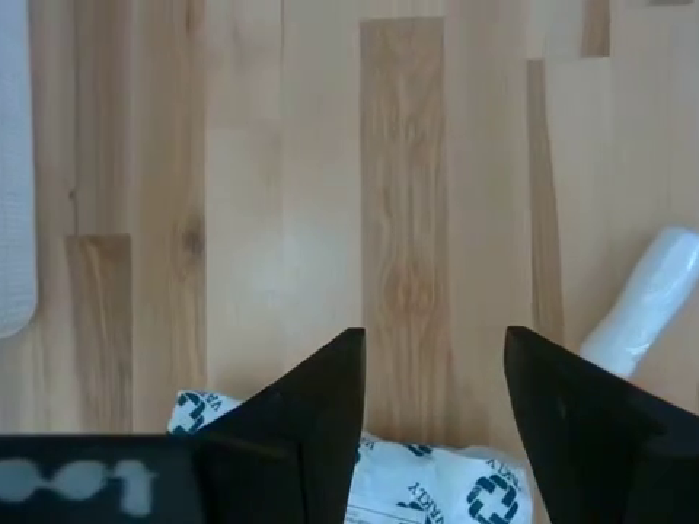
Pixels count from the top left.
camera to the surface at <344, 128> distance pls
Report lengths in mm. approximately 260 mm
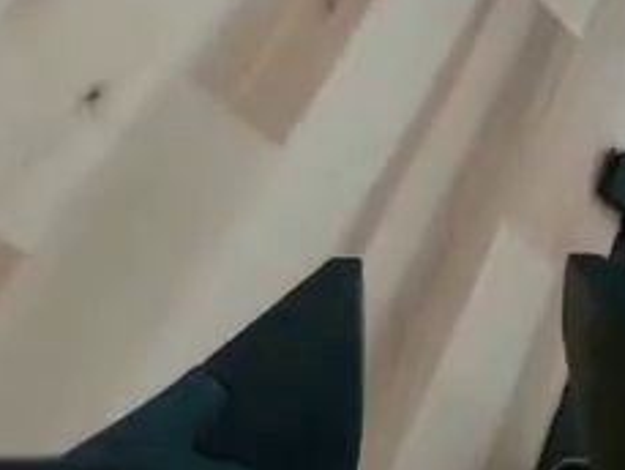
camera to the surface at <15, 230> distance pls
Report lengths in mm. approximately 244 mm
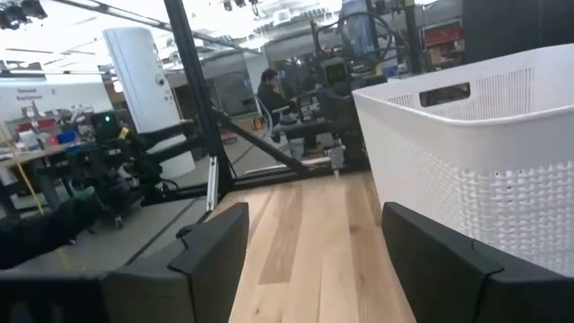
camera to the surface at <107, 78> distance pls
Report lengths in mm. approximately 4860 mm
